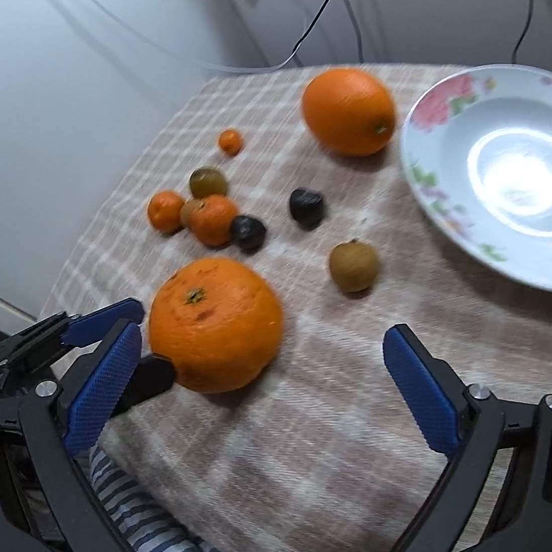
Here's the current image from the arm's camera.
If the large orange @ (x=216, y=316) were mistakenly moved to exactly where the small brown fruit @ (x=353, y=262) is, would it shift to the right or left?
right
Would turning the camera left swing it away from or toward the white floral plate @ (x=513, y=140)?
away from
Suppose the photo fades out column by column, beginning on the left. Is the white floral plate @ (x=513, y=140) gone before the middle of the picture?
no
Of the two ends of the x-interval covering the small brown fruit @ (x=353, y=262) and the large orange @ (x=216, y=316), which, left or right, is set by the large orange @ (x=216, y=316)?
left
